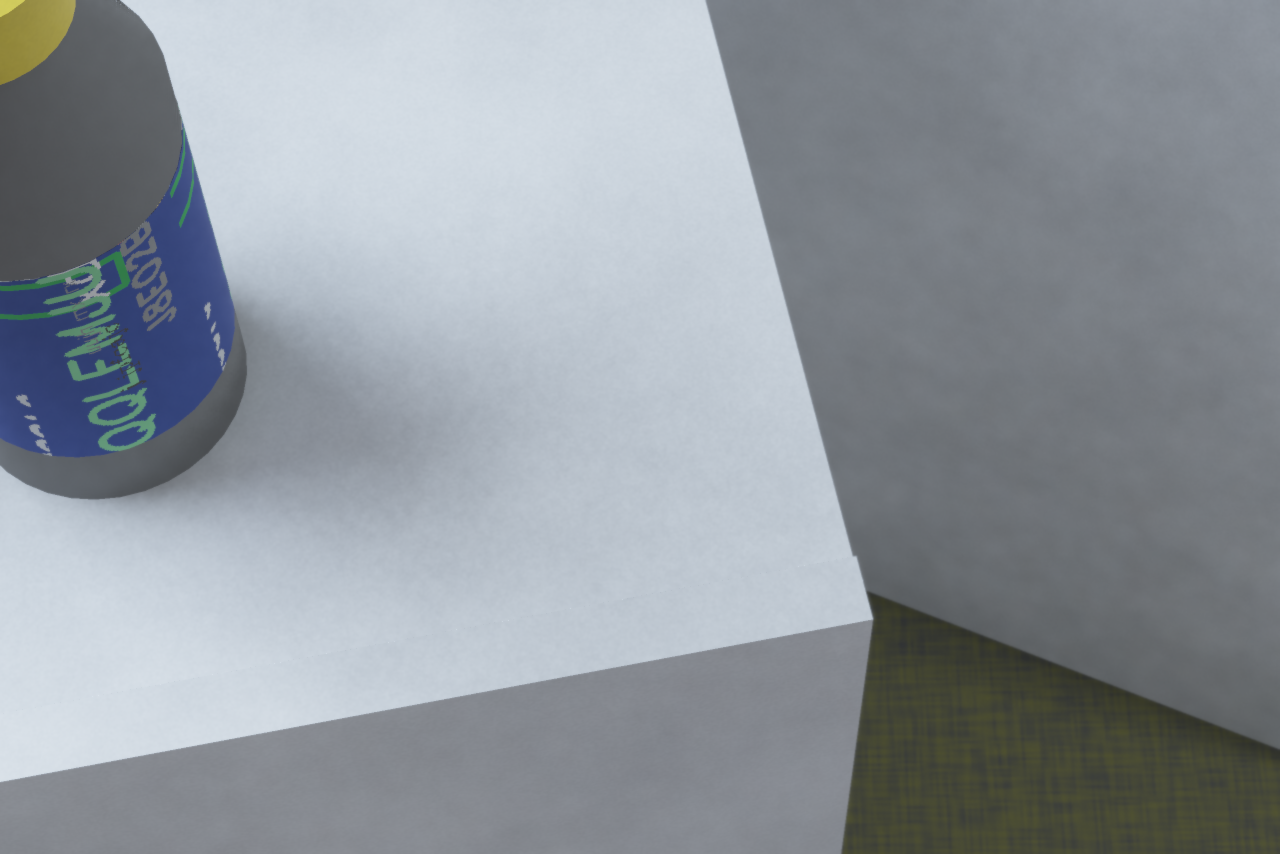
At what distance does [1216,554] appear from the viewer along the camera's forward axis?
97.1 centimetres

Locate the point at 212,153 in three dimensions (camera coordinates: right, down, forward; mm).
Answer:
(-79, -50, 490)

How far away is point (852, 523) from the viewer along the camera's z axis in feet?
3.512

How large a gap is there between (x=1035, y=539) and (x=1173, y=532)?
6.4 centimetres

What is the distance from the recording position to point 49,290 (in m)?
0.398

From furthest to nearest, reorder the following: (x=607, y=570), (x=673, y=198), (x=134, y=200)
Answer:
(x=673, y=198), (x=607, y=570), (x=134, y=200)

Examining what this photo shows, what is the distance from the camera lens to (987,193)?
0.846 metres

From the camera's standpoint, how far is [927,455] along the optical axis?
1000 millimetres

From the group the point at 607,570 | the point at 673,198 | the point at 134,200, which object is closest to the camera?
the point at 134,200

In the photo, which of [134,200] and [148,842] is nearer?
[134,200]

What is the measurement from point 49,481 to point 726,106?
142 mm

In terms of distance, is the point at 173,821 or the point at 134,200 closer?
the point at 134,200

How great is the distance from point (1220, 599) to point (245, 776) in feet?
2.036

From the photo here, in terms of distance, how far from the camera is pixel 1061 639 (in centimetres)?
107.7

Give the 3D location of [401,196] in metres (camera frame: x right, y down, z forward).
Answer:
(-0.043, -0.042, 0.484)

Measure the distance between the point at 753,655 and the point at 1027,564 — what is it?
609mm

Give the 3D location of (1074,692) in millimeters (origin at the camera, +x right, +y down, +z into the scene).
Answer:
(179, 109, 1093)

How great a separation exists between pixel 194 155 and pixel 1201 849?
2.238 feet

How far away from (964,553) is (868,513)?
0.135 ft

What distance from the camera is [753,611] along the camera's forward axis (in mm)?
441

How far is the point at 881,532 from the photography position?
106.6cm

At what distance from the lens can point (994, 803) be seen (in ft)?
3.510

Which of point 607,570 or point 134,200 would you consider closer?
point 134,200
